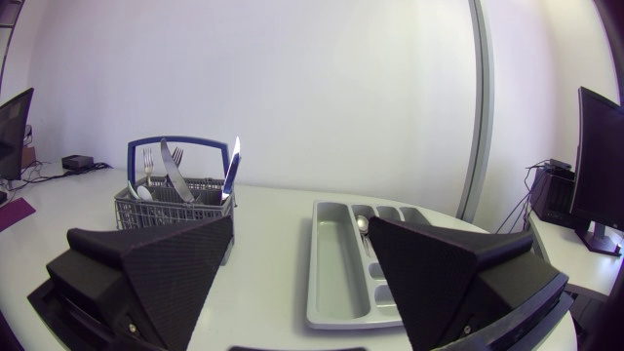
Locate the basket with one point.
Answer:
(175, 199)

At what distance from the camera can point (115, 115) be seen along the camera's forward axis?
76.6 centimetres

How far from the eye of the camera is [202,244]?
0.228 feet

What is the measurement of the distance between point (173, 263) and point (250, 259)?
36.4 centimetres

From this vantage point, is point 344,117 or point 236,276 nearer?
point 236,276

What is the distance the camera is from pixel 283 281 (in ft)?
1.084

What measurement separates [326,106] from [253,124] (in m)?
0.269

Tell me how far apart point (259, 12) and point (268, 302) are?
34.77 inches

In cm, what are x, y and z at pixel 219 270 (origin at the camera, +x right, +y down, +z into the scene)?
(-14.4, 18.4, 33.4)

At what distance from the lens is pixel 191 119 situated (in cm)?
77.4

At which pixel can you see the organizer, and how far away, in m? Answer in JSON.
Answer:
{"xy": [331, 283], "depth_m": 0.331}

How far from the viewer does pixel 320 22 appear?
2.271 feet

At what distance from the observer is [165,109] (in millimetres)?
764

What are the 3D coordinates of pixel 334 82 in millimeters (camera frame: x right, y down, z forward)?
(112, -291, 743)

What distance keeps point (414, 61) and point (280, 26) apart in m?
0.527

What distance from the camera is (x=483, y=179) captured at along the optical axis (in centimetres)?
53.6

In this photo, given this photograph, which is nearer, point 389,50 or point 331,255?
point 331,255

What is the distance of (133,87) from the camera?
0.739 meters
